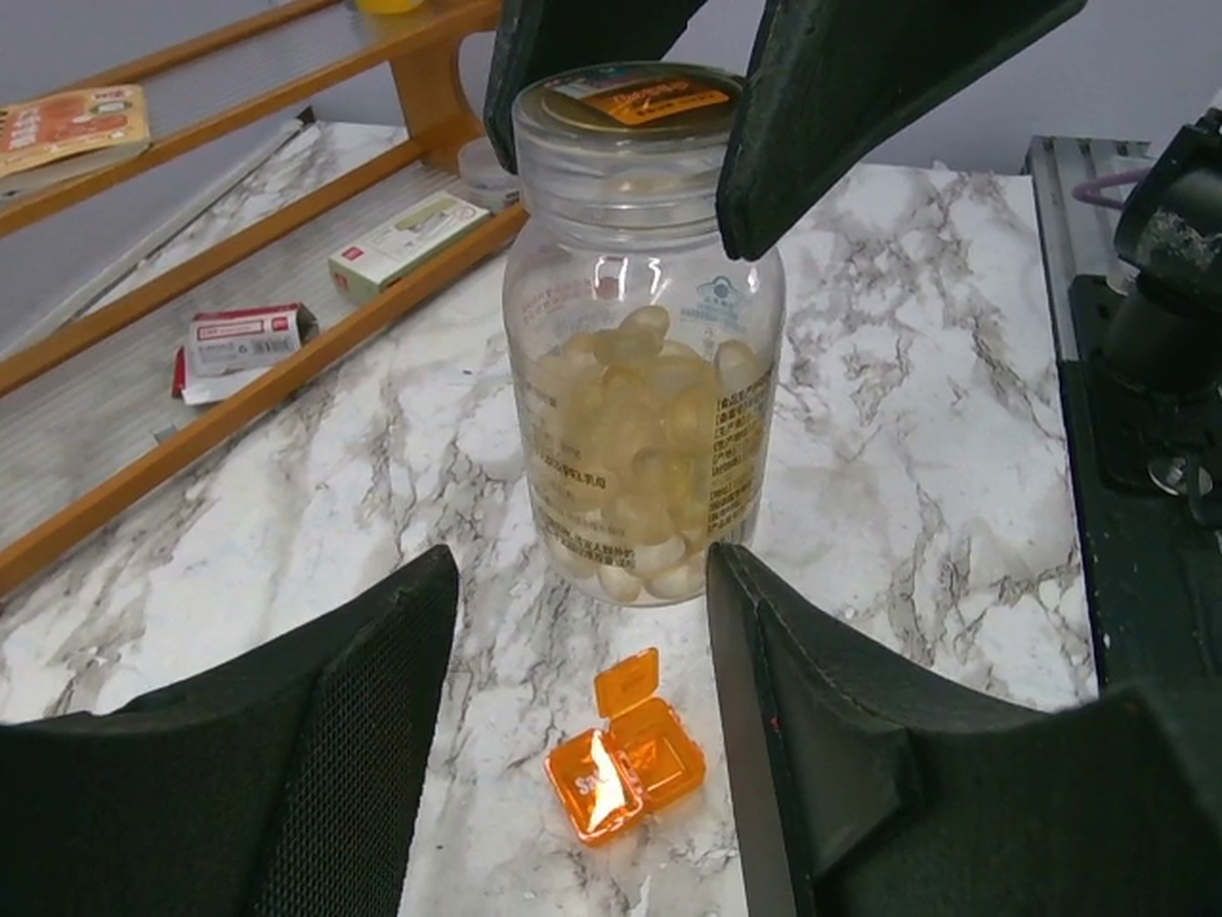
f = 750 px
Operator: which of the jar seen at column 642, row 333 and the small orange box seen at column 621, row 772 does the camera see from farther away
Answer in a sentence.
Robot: Of the jar seen at column 642, row 333 and the small orange box seen at column 621, row 772, the more distant from the viewpoint is the small orange box.
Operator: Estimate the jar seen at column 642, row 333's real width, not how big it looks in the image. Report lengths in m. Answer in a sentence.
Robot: A grasp on the jar seen at column 642, row 333 requires a jaw opening of about 0.045 m.
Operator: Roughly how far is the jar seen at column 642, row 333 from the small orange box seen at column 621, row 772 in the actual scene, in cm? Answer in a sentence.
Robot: The straight-line distance between the jar seen at column 642, row 333 and the small orange box seen at column 621, row 772 is 23.1 cm.
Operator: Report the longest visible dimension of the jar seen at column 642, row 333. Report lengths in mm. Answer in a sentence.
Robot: The real-world length of the jar seen at column 642, row 333 comes to approximately 97 mm.
